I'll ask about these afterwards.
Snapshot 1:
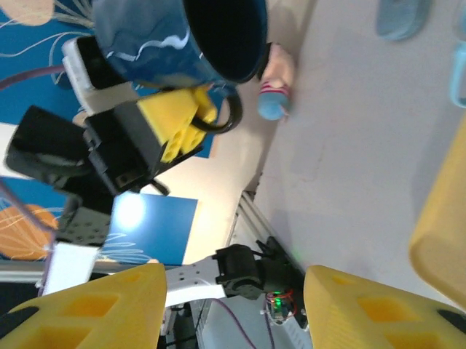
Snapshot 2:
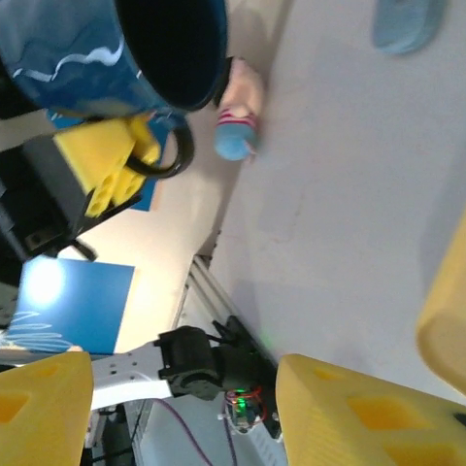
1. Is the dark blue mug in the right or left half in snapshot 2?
left
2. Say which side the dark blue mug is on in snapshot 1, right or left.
left
